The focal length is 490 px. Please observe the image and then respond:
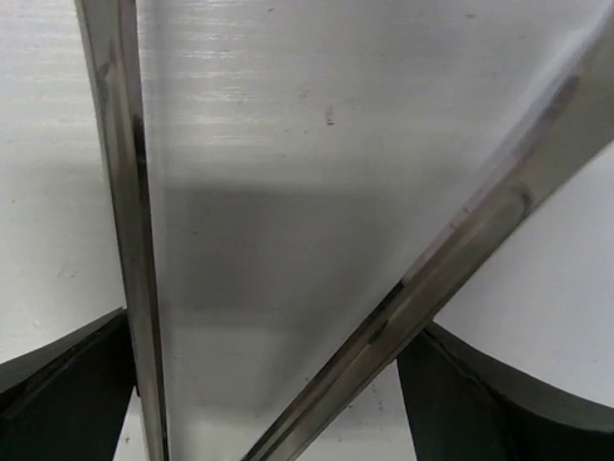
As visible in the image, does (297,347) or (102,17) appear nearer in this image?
(102,17)

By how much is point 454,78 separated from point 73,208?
10.2 centimetres

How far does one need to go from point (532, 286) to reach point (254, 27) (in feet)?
0.341

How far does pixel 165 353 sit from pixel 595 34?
144mm

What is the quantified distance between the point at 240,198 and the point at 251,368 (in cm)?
6.2

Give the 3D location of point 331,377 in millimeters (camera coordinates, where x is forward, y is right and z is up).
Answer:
(162, 8, -49)

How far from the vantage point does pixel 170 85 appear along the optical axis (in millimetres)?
115

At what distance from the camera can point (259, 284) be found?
14.3cm

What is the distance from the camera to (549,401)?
0.080 m

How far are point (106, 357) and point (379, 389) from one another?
9.1 cm

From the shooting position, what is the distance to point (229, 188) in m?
0.128

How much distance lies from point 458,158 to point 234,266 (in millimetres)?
66

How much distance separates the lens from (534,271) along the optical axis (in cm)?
14.2

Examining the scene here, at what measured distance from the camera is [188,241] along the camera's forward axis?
0.446ft

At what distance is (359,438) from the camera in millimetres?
180

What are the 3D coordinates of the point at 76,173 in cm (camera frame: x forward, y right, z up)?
(12.5, -5.9, 1.5)

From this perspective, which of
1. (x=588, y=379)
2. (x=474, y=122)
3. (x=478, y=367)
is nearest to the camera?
(x=478, y=367)

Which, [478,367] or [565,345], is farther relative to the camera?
[565,345]

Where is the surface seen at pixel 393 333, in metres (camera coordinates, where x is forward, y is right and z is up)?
(0.153, 0.027, -0.032)

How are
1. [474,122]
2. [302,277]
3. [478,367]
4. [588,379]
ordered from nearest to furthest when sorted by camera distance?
[478,367], [474,122], [302,277], [588,379]

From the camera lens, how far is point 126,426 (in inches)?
6.88

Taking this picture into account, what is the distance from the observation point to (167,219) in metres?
0.133
